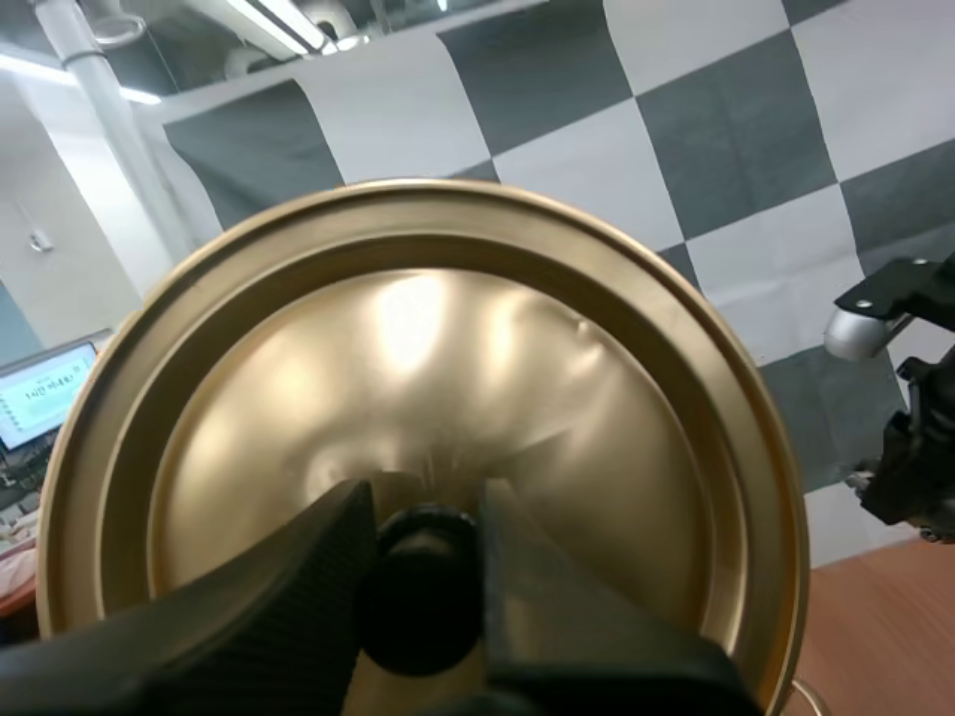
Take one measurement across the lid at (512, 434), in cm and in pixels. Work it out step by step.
True span ≈ 17.2 cm
Edge pixels: (84, 389), (791, 464)
Span in the image = √((791 - 84)² + (464 - 389)²) = 711 px
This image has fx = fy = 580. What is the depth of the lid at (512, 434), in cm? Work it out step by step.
Depth = focal length × true span / span in the image = 580 × 17.2 / 711 = 14.0 cm
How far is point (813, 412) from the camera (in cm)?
62.3
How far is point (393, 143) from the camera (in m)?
0.624
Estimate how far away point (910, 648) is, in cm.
51.8
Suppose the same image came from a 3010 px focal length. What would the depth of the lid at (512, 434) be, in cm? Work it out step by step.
Depth = focal length × true span / span in the image = 3010 × 17.2 / 711 = 72.8 cm
